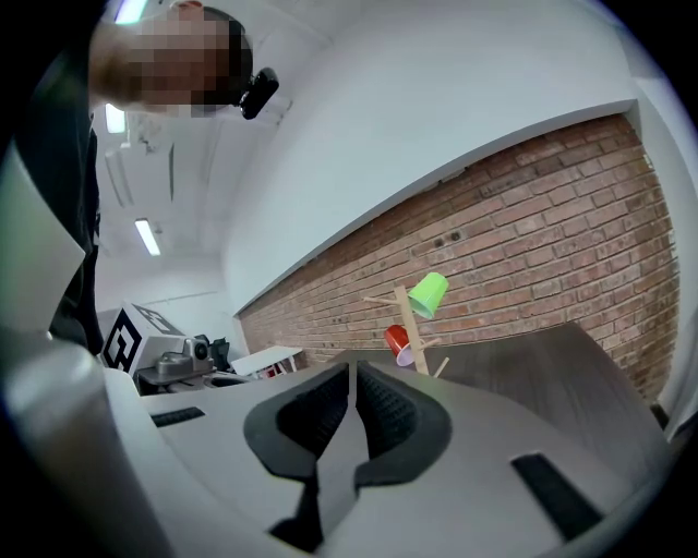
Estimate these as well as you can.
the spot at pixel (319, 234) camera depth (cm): 93.2
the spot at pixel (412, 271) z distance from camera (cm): 74.1
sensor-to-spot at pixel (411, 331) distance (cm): 29.6
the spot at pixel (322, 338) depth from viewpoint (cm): 129.0
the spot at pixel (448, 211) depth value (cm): 59.7
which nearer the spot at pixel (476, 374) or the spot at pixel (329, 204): spot at pixel (476, 374)
